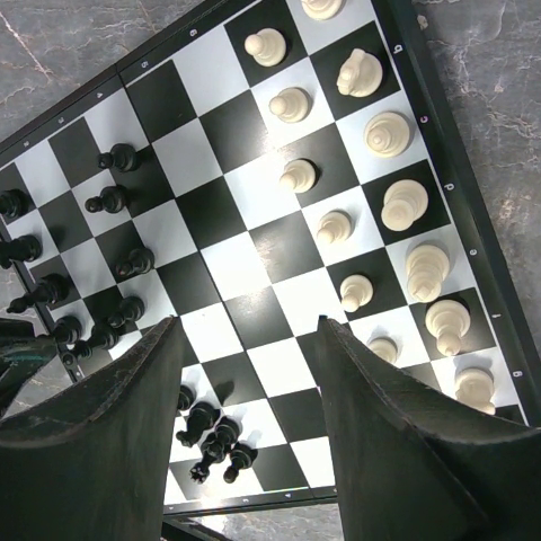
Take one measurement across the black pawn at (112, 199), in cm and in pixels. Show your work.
True size ≈ 2.0 cm
Endpoints: (89, 199), (126, 199)
Size in pixels = 126 − 89 = 37 px
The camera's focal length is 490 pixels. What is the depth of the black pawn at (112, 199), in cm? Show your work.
Depth = focal length × true size / size in pixels = 490 × 2.0 / 37 = 26.5 cm
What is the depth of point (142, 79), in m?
0.25
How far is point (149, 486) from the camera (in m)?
0.10
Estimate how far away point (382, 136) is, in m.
0.20
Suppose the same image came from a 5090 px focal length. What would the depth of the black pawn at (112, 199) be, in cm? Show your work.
Depth = focal length × true size / size in pixels = 5090 × 2.0 / 37 = 275.1 cm
